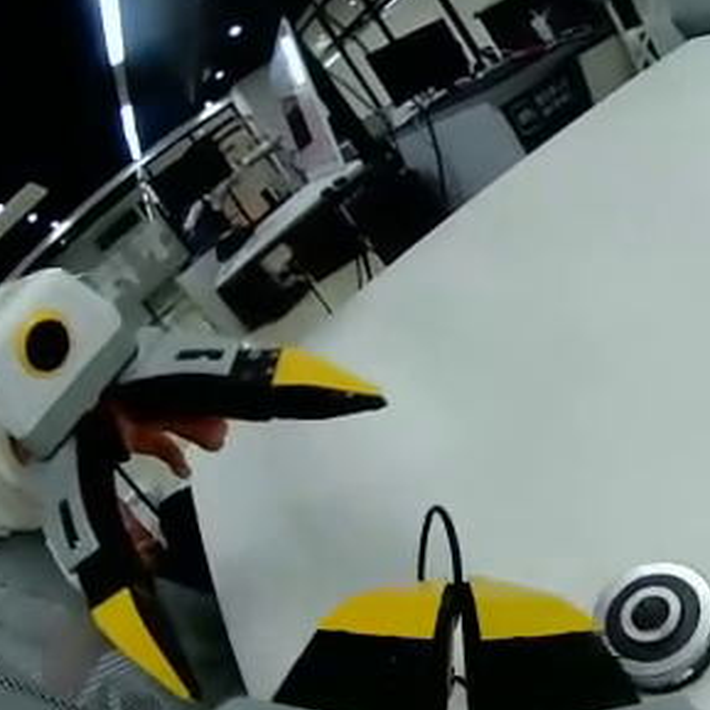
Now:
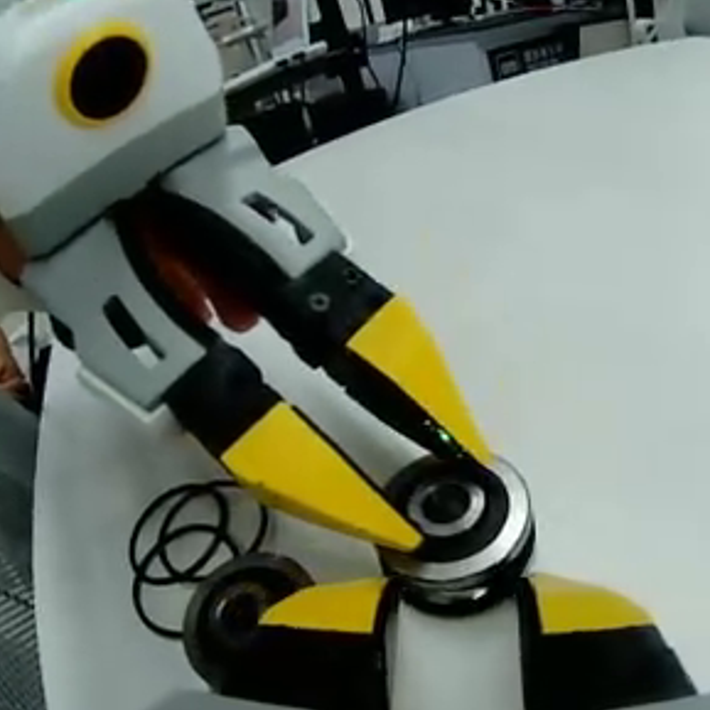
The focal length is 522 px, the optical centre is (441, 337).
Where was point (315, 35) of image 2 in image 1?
[348, 156]
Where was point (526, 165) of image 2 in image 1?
[599, 251]
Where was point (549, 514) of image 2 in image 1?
out of view
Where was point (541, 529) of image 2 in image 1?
out of view
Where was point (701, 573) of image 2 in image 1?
out of view
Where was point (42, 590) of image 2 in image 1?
out of view
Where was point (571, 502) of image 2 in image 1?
out of view
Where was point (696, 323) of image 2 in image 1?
out of view
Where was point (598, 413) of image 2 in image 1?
out of view
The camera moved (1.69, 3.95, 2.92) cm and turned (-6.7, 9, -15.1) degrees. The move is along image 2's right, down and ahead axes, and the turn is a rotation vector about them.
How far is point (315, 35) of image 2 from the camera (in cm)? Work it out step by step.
In image 1: (348, 156)
Lens distortion: too large to triangulate
Estimated depth ~ 63.1 cm
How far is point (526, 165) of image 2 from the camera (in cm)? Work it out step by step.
In image 1: (599, 251)
Lens distortion: too large to triangulate
Estimated depth ~ 36.0 cm
